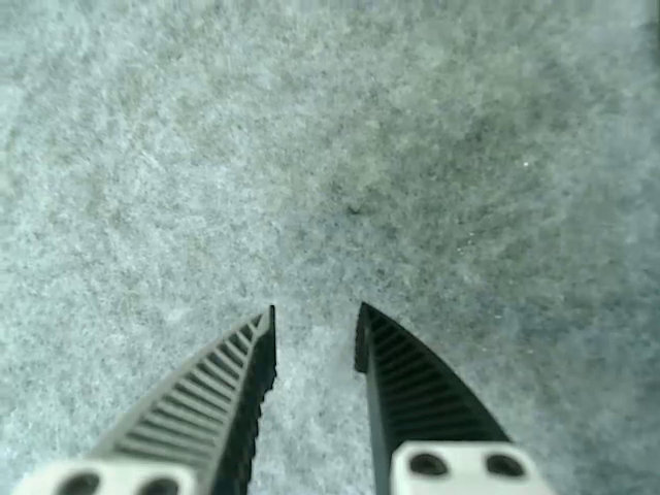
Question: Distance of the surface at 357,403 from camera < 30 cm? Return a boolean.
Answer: True

